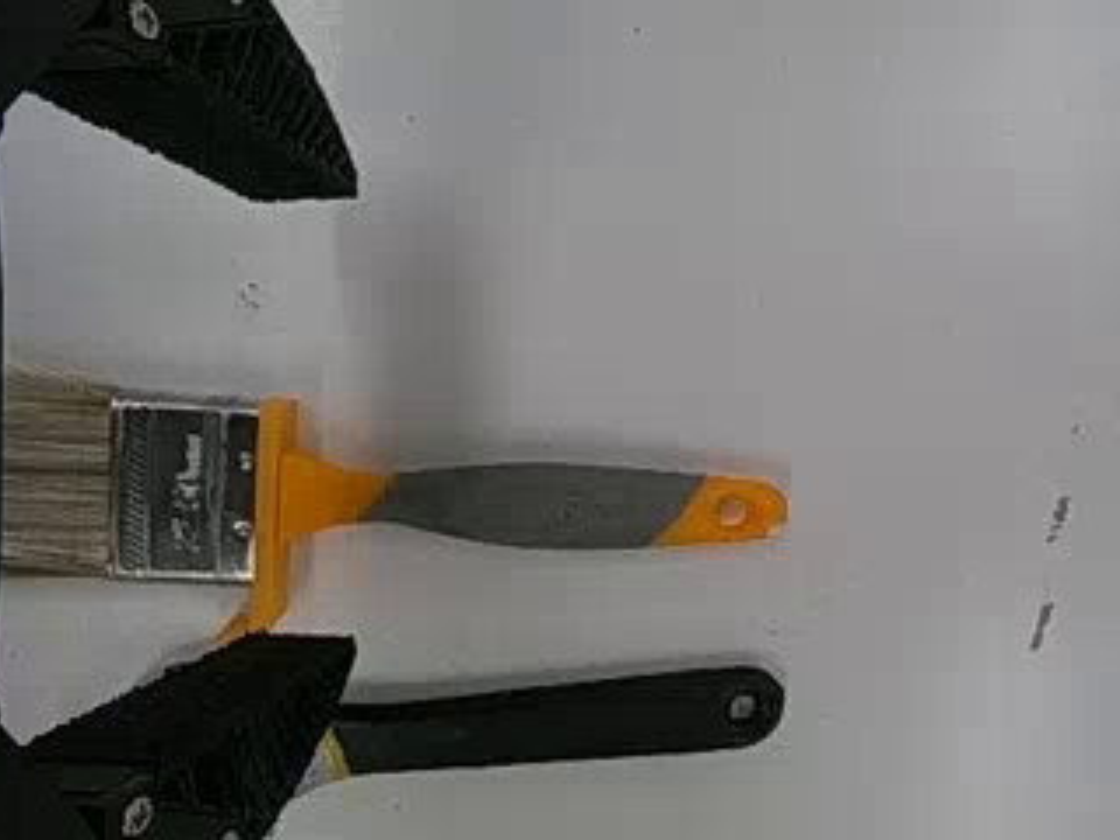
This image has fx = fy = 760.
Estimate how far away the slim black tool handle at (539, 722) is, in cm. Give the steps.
Actual size ≈ 12.8 cm
Opposite edges: (341, 737), (781, 705)
Size in pixels = √((781 - 341)² + (737 - 705)²) = 441 px
Depth = focal length · actual size / size in pixels = 760 · 12.8 / 441 = 22.1 cm
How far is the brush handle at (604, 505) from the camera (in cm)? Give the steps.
Actual size ≈ 11.4 cm
Opposite edges: (372, 505), (785, 505)
Size in pixels = 785 - 372 = 413 px
Depth = focal length · actual size / size in pixels = 760 · 11.4 / 413 = 21.0 cm
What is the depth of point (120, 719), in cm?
15.2
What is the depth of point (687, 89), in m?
0.213
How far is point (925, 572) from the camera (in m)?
0.242
